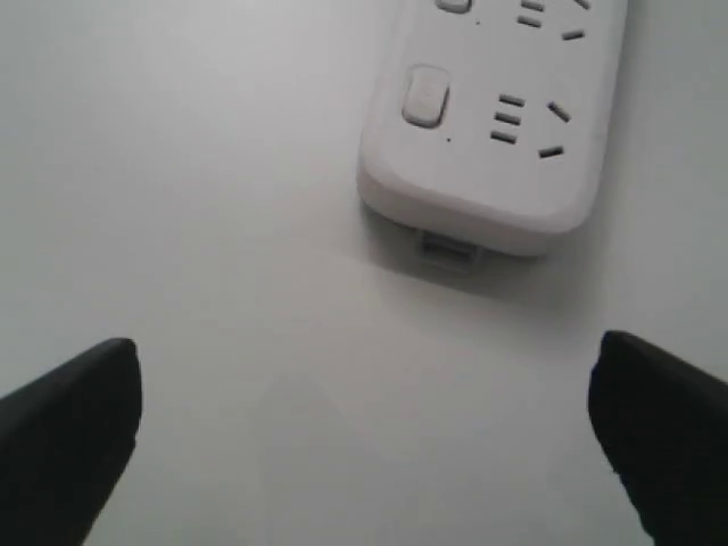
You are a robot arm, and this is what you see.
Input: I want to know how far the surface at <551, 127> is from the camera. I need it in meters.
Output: 0.160
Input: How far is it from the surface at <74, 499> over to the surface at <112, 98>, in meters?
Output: 0.143
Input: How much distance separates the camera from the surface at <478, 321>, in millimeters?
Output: 176
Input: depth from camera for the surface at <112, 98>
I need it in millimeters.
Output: 196
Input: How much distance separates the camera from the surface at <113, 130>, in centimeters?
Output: 19.3
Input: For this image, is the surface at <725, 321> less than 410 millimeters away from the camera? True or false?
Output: true
